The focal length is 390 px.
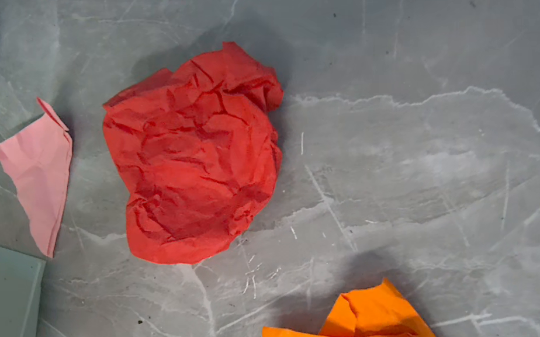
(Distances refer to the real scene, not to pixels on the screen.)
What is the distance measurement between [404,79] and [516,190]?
0.08 m

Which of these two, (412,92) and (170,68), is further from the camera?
(170,68)

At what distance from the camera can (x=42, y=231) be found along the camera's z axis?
0.29 metres

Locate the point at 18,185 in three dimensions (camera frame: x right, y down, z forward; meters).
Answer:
(-0.183, 0.013, 0.297)

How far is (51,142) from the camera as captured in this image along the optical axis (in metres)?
0.29

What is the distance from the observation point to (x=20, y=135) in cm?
28.9

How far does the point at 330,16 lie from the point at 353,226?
0.350 feet

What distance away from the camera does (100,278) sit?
27.4 centimetres

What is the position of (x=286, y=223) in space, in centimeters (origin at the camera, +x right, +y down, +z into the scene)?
(1.0, 3.0, 22.7)

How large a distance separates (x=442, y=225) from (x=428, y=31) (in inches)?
3.60

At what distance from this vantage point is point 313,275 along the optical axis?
219mm

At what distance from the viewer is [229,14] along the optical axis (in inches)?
9.68

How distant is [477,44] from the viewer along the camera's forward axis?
0.20 m

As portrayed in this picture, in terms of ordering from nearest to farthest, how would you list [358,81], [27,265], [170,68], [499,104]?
[499,104] → [358,81] → [170,68] → [27,265]

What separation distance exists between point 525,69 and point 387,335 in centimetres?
13.7

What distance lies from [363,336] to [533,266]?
8.9 centimetres

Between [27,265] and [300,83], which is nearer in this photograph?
[300,83]

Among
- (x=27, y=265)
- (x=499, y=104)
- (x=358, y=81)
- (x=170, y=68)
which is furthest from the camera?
(x=27, y=265)

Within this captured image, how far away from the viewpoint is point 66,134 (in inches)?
11.09

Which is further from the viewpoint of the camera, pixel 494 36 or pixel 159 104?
pixel 159 104

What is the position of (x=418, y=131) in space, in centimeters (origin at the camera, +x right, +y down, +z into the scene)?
(7.6, -1.7, 20.4)

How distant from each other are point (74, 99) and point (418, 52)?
224 mm

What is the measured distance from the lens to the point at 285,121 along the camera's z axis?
0.23m
